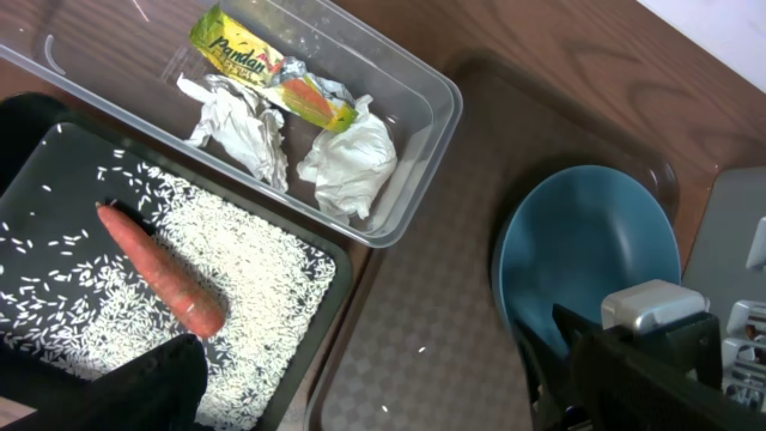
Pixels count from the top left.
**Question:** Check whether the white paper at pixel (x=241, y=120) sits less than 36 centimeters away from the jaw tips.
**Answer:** Yes.

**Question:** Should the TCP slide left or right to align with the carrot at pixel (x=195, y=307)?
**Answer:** Left.

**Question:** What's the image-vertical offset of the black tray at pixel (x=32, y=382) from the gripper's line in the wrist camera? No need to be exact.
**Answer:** Down by 16 centimeters.

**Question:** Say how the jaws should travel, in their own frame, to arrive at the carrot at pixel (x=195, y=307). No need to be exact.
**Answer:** Left by 14 centimeters, down by 12 centimeters, forward by 16 centimeters.

